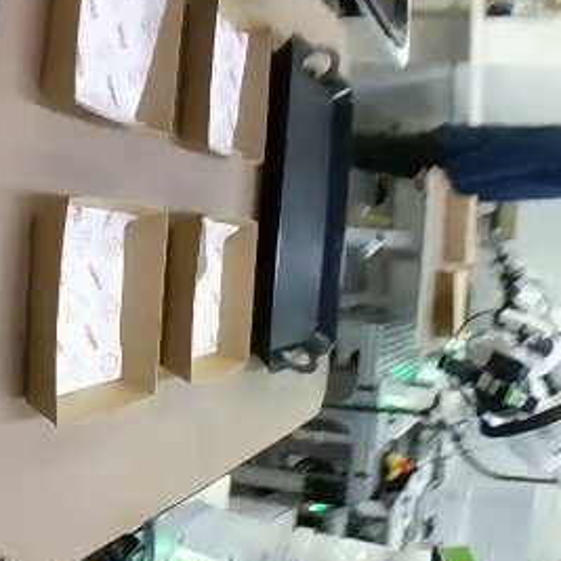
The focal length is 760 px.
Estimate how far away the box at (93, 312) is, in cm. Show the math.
Actual span: about 15.4 cm
Opposite edges: (87, 417), (101, 201)
Apparent span = sqrt((101 - 87)^2 + (417 - 201)^2) = 216 px
Distance from the camera = focal length * actual span / apparent span = 760 * 15.4 / 216 = 54.2 cm
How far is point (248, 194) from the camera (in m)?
0.822
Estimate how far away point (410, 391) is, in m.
3.021
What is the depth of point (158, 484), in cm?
67.9
